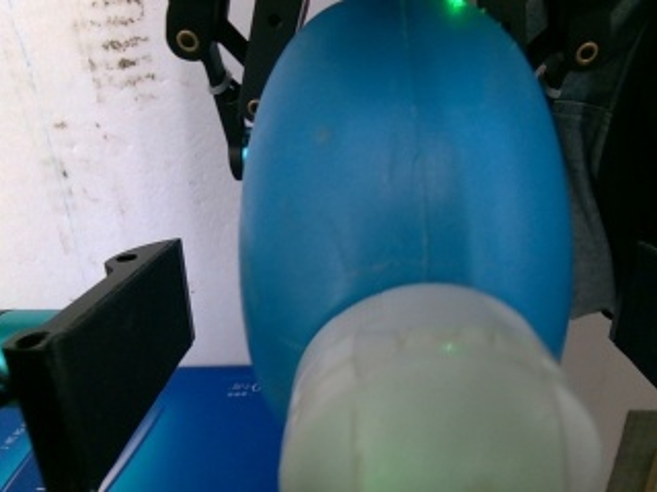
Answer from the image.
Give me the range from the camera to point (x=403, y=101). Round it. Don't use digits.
seven centimetres
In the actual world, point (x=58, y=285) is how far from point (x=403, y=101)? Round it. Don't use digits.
thirty-four centimetres
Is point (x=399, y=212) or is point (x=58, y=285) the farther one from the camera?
point (x=58, y=285)
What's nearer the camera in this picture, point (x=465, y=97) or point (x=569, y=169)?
point (x=465, y=97)
